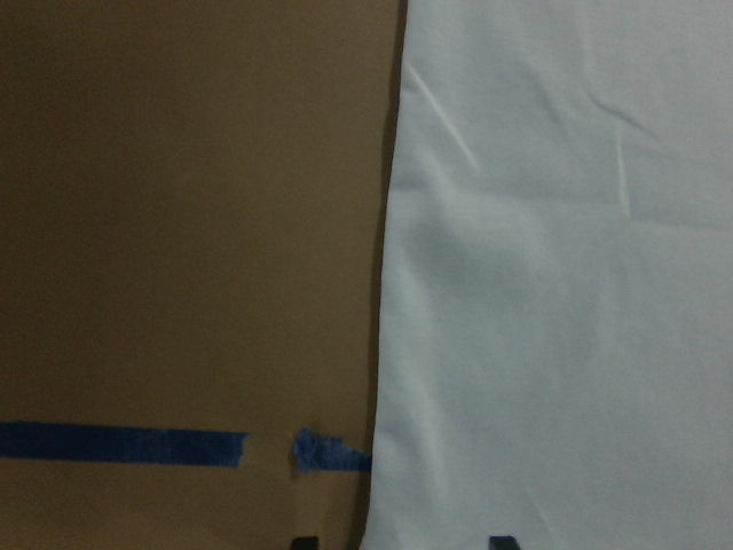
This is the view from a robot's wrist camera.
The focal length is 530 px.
camera to the surface at x=719, y=462 distance pls
Options: 10.4 centimeters | 19.2 centimeters | 35.2 centimeters
19.2 centimeters
Along the viewing direction, how far away is the surface at x=24, y=492?
Options: 14.5 centimeters | 29.9 centimeters
14.5 centimeters
How far is the surface at x=173, y=199 away from the surface at x=24, y=492?
Options: 4.4 centimeters | 18.6 centimeters | 9.0 centimeters
9.0 centimeters
The surface at x=105, y=146 and the surface at x=700, y=78: which is further from the camera?
Options: the surface at x=105, y=146 | the surface at x=700, y=78
the surface at x=700, y=78
How far back from the lens is the surface at x=462, y=495?
Options: 29.7 centimeters | 17.1 centimeters
17.1 centimeters
Let me know the depth of the surface at x=173, y=199.
Options: 34.7 centimeters | 23.3 centimeters | 15.6 centimeters
15.6 centimeters
